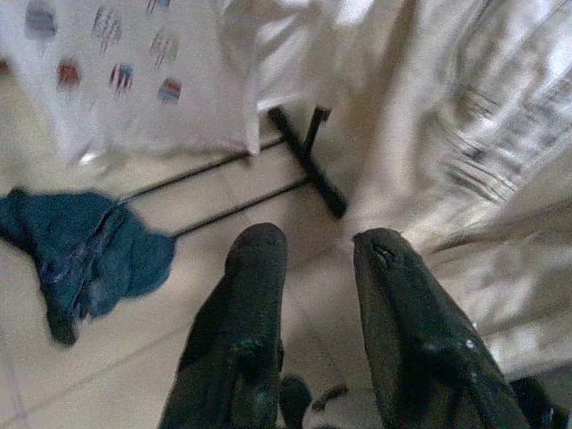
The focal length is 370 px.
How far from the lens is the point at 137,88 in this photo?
1.845ft

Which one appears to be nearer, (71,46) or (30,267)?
(71,46)

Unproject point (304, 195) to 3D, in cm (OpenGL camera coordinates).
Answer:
(3.7, 5.0, -94.0)

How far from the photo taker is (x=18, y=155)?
89.1 centimetres

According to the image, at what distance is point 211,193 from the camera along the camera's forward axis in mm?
908

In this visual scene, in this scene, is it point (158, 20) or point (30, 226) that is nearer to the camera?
point (158, 20)

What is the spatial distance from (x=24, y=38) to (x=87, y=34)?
0.355 ft

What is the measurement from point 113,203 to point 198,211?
19.5 centimetres

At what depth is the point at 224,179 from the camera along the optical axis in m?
0.928

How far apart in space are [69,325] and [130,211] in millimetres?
273

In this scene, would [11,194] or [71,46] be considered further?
[11,194]

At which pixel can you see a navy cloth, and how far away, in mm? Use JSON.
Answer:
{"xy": [80, 254], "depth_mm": 776}

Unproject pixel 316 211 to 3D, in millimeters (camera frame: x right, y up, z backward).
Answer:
(68, 8, -926)

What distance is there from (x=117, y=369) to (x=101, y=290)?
16.4cm

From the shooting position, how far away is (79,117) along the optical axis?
0.652 metres

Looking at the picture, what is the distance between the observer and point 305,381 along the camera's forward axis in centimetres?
77.3

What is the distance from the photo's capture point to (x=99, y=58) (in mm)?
518

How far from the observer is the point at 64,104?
61.9 cm
